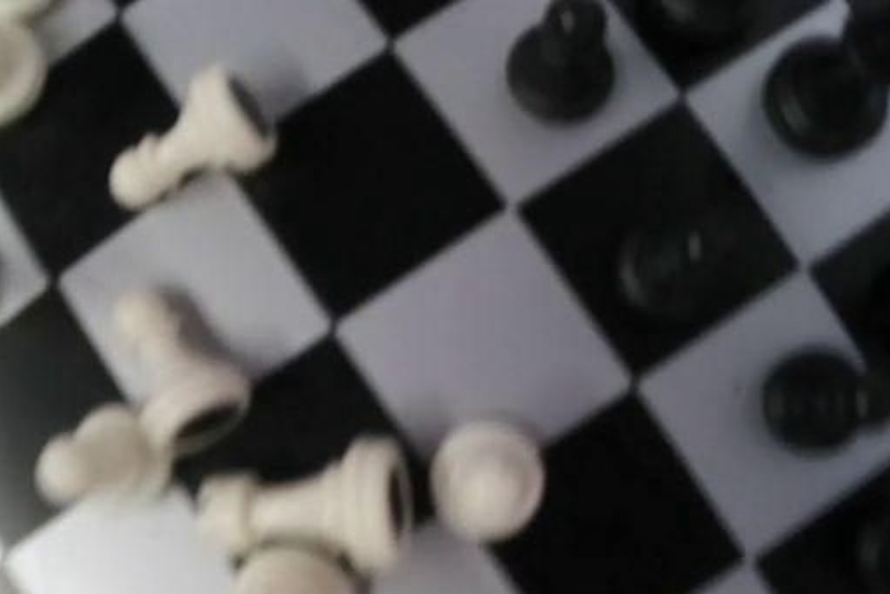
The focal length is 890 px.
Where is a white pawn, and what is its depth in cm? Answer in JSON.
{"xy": [222, 131], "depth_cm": 11.7}
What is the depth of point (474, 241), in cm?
12.8
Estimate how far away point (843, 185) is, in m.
0.122
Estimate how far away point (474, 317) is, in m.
0.128
